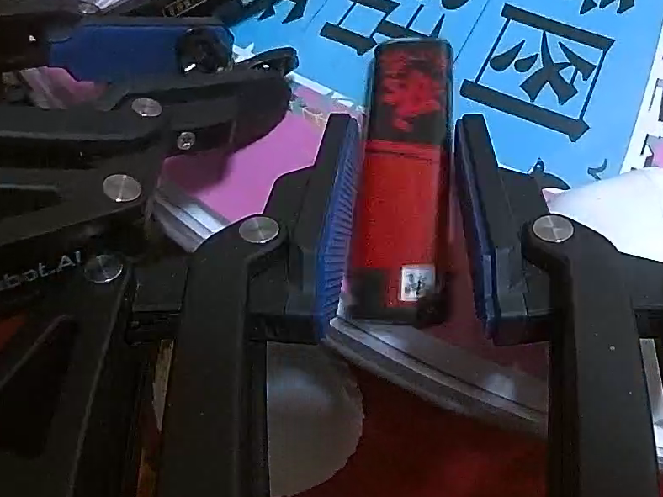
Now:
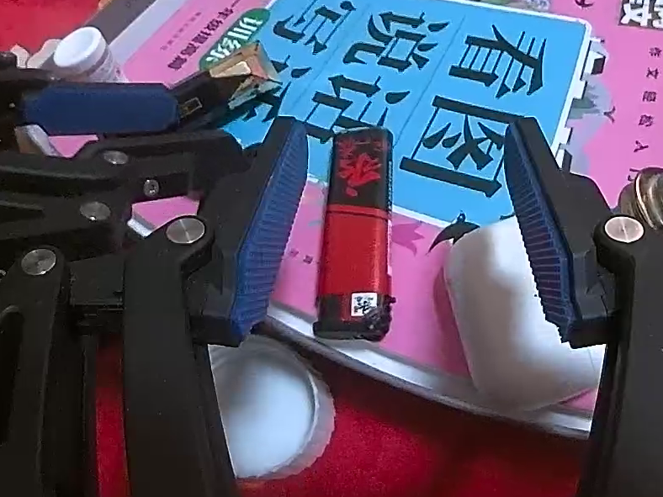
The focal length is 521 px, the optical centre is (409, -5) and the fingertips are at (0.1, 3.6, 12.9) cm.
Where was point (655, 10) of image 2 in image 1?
out of view
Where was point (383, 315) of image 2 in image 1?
[441, 297]
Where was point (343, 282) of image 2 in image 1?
[391, 251]
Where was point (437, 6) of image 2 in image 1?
out of view
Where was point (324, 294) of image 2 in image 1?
[363, 267]
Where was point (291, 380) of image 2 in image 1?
[315, 385]
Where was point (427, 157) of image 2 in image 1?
[496, 82]
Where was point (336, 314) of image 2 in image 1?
[381, 295]
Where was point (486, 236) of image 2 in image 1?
[584, 195]
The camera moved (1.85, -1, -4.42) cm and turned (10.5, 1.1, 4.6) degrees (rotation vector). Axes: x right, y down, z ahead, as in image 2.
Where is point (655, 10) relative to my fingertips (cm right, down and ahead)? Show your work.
In image 1: out of view, so can't triangulate
Depth ≈ 22.3 cm
Right of the camera ≈ 11.4 cm
Down from the camera ≈ 0.7 cm
Offset = (right, down, depth) - fingertips = (11.4, 0.7, 22.3) - (0.1, 3.6, 12.9) = (11.3, -2.9, 9.4) cm
Between the fingers? no
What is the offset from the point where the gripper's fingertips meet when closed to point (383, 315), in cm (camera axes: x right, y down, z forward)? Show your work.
In image 1: (441, 297)
Lens distortion: too large to triangulate
Depth ≈ 13.0 cm
Right of the camera ≈ -0.8 cm
Down from the camera ≈ 9.3 cm
Offset = (right, down, depth) - fingertips = (-0.8, 9.3, 13.0) - (0.1, 3.6, 12.9) = (-0.9, 5.7, 0.1) cm
Between the fingers? no
